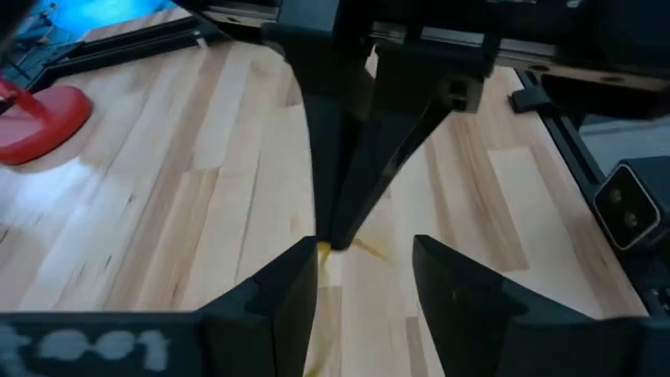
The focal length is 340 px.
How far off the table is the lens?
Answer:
23.7 cm
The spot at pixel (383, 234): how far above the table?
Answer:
0.0 cm
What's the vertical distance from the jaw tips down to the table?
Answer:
13.9 cm
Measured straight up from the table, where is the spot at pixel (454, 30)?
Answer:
17.8 cm
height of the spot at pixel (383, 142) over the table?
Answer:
15.6 cm
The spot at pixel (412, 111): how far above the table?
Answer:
16.4 cm
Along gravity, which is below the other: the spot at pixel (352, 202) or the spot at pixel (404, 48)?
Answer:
the spot at pixel (352, 202)
